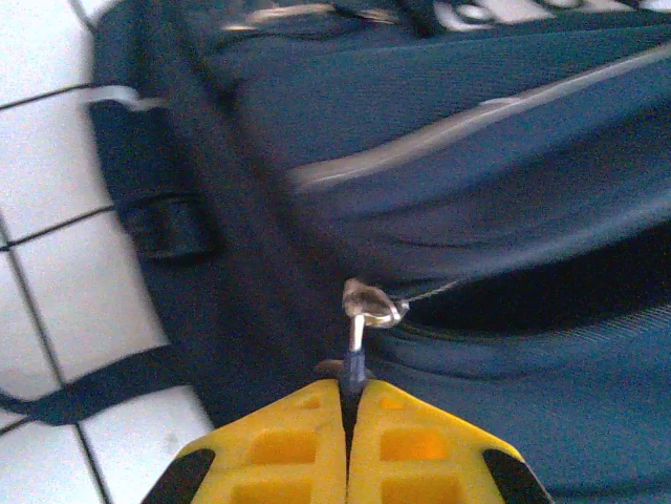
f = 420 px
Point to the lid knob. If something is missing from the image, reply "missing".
missing
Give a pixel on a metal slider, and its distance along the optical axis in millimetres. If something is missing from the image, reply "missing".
(372,302), 92 millimetres
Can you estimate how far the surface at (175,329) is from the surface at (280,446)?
177 millimetres.
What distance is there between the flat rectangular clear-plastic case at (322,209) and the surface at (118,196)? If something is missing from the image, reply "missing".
missing
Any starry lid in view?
No.
